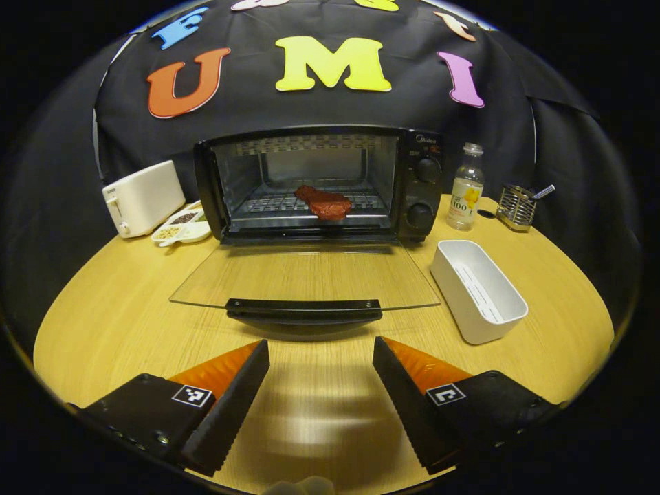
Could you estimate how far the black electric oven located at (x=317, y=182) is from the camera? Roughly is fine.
Approximately 19 in.
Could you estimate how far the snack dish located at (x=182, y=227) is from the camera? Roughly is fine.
Approximately 15 in.
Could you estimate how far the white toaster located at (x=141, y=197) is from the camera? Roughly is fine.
Approximately 14 in.
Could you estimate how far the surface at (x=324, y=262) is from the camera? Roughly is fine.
Approximately 12 in.
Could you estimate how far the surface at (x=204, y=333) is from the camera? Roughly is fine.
Approximately 8 in.
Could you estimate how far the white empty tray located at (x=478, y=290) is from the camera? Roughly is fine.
Approximately 9 in.
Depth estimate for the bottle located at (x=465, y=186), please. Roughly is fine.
Approximately 13 in.
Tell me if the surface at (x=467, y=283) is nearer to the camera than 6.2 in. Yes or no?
No.
